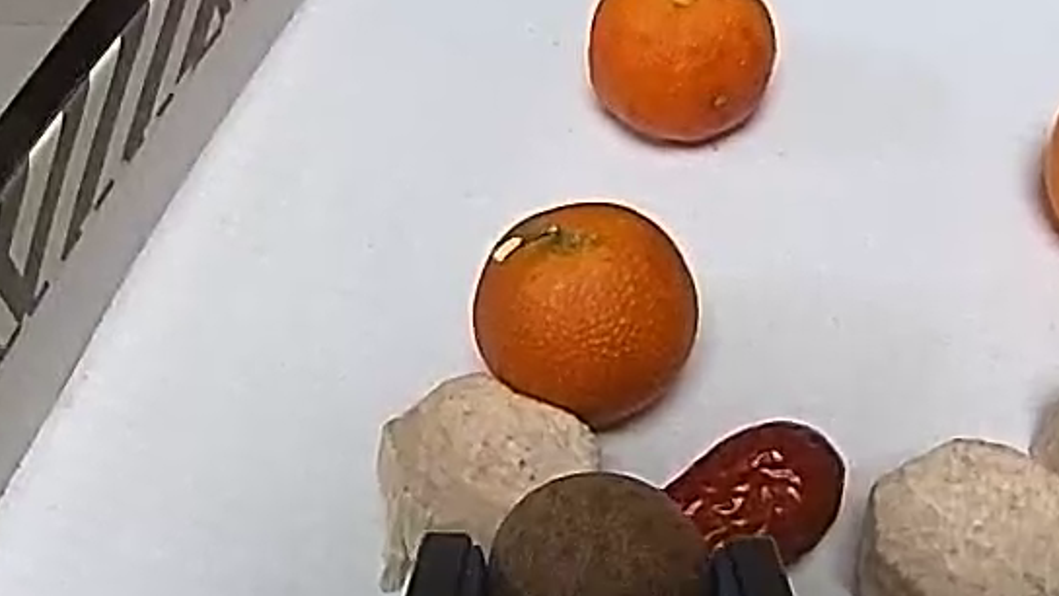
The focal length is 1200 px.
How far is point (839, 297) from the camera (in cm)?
19.0
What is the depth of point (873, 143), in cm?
21.1
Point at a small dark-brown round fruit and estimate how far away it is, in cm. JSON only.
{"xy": [588, 561], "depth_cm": 11.5}
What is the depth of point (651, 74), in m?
0.197
